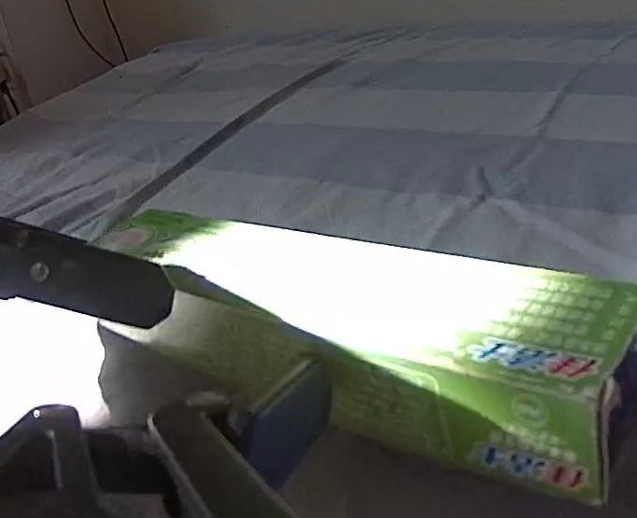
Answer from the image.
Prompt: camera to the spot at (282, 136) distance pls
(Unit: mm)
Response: The spot at (282, 136) sits about 394 millimetres away.

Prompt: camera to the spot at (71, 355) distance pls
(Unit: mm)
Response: The spot at (71, 355) sits about 272 millimetres away.

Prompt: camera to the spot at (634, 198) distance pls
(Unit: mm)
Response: The spot at (634, 198) sits about 238 millimetres away.

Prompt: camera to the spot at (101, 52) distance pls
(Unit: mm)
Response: The spot at (101, 52) sits about 925 millimetres away.

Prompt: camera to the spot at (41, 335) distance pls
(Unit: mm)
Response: The spot at (41, 335) sits about 293 millimetres away.

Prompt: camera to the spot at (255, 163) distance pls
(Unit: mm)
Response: The spot at (255, 163) sits about 366 millimetres away.

